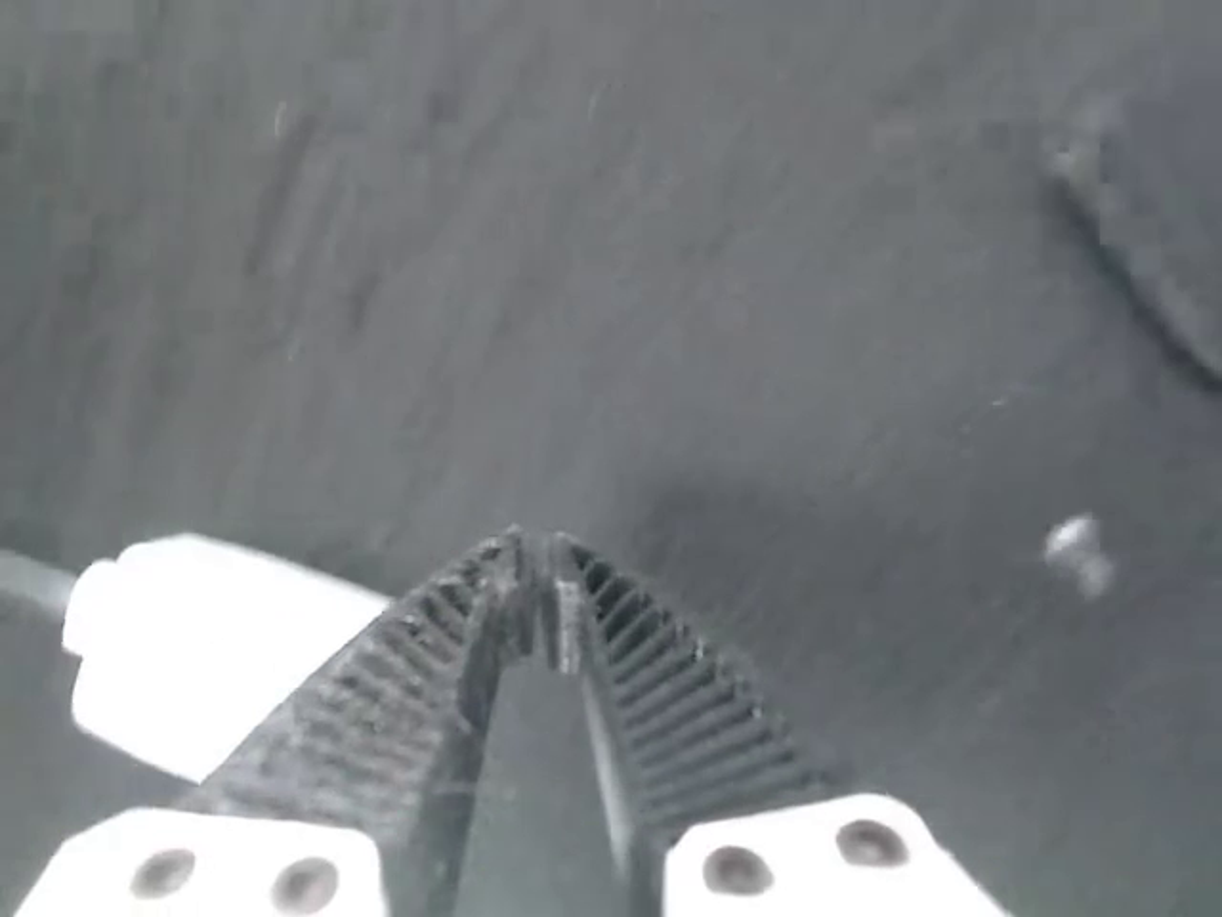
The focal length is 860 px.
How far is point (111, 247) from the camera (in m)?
0.146
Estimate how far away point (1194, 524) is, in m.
0.143
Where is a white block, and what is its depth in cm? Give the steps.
Location: (210, 640)
Edge pixels: (132, 757), (207, 538)
Apparent span = √((207 − 132)² + (757 − 538)²) = 231 px
Real span ≈ 4.0 cm
Distance from the camera = focal length × real span / apparent span = 860 × 4.0 / 231 = 14.9 cm
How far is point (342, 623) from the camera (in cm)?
14.5
